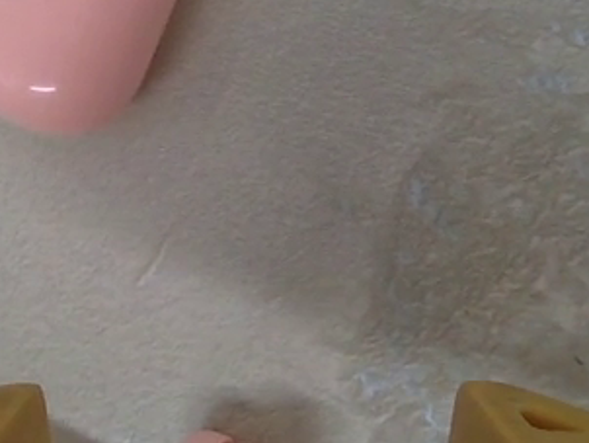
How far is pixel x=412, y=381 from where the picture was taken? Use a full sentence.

Pixel x=412, y=381 sits 12.2 centimetres from the camera.

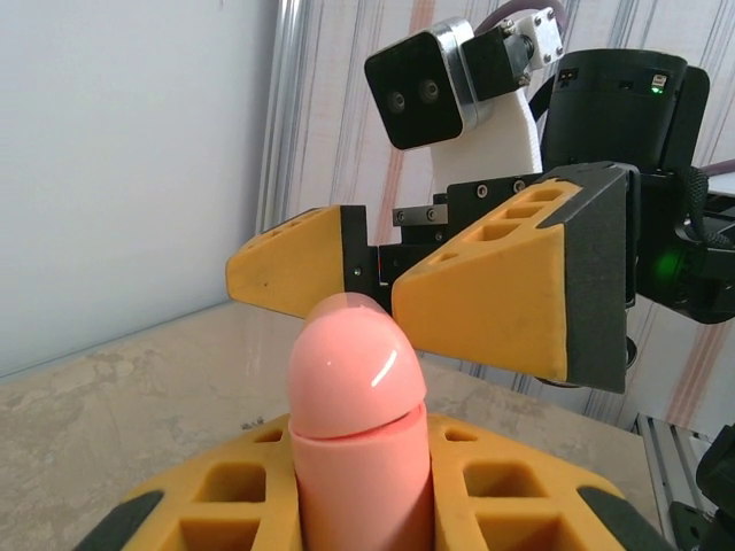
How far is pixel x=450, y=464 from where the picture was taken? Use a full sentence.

Pixel x=450, y=464 sits 6.8 centimetres from the camera.

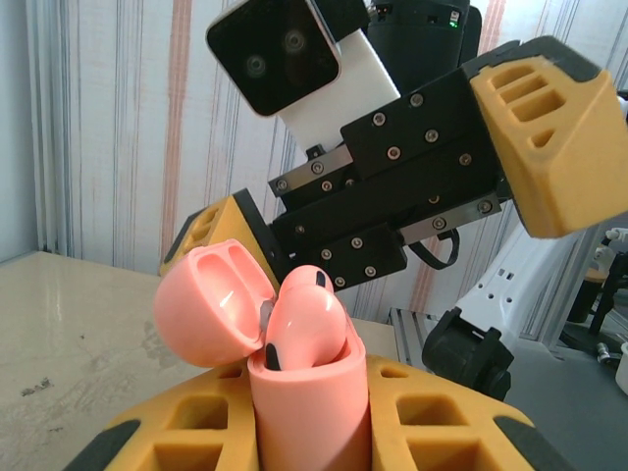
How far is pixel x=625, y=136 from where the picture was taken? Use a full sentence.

Pixel x=625, y=136 sits 8.6 centimetres from the camera.

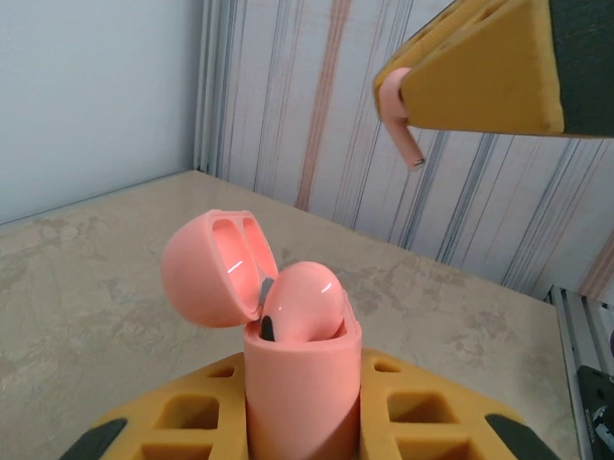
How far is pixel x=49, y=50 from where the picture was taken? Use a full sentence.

Pixel x=49, y=50 sits 57.5 centimetres from the camera.

